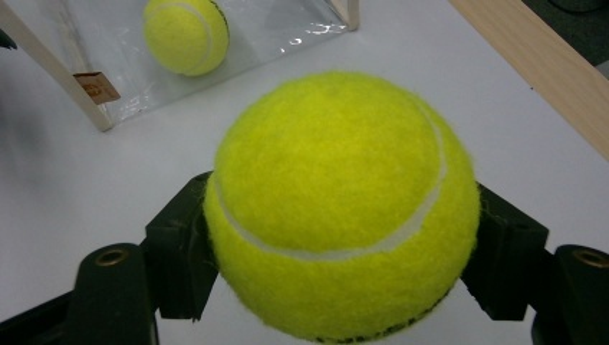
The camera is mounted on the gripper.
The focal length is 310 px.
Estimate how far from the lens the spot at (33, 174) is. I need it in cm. Roughly 24.2 cm.
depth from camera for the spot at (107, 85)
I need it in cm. Roughly 22.2 cm.
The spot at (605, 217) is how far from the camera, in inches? Roughly 9.2 in.
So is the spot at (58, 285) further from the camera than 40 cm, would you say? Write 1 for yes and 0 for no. 0
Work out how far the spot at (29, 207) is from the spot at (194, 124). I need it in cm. Roughly 13.5 cm.
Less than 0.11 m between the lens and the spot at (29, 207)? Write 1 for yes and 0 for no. 0
